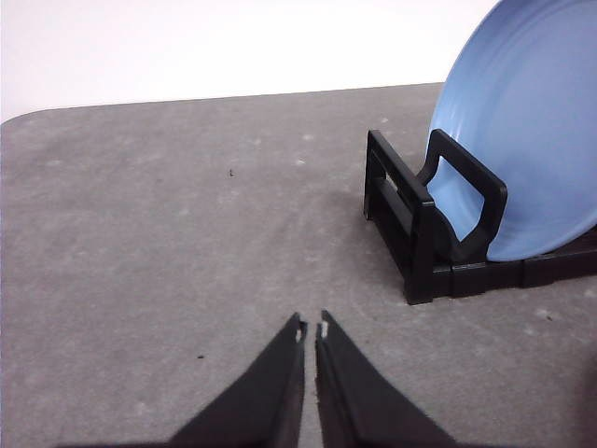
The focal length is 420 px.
[request] is the camera less than 51 centimeters away from the spot at pixel column 237, row 277
Answer yes or no.
[reply] Yes
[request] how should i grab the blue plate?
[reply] pinch it gently by the edge and lift it straight up so it doesn't catch on anything.
[request] in the picture how much farther away the spot at pixel column 44, row 220 is than the blue plate at pixel column 532, row 140
I need it in cm.
[reply] 8.8 centimeters
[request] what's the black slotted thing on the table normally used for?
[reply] it's a rack for holding dishes upright.
[request] how far apart the spot at pixel column 80, row 53 and the blue plate at pixel column 532, row 140
I need it in cm.
[reply] 63.1 centimeters
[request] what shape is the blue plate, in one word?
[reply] round
[request] How much extra distance from the camera does the spot at pixel column 159, row 160 have compared with the spot at pixel column 524, row 138 in cm?
[reply] 18.2 centimeters
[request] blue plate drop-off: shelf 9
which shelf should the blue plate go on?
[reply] shelf 9
